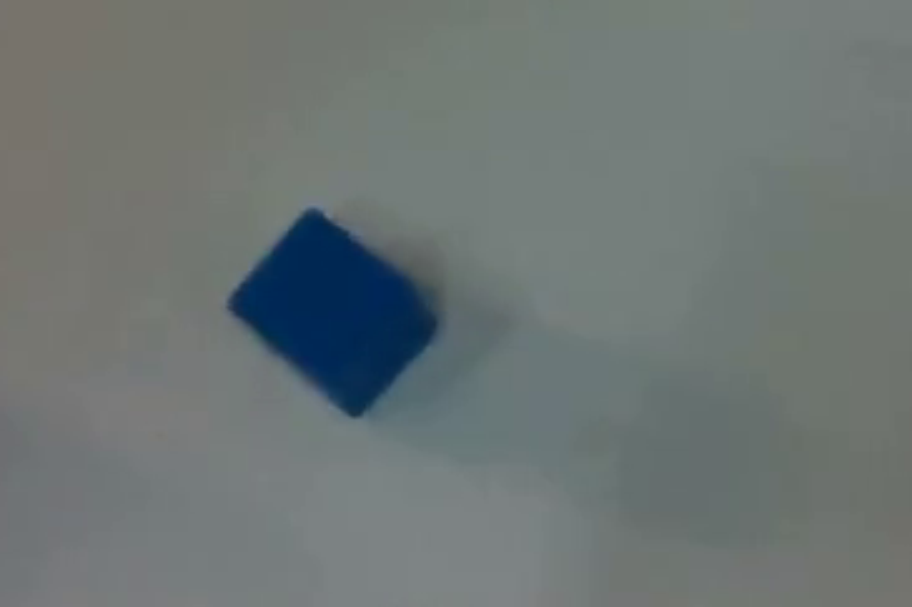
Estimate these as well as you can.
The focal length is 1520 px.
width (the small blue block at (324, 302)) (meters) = 0.038
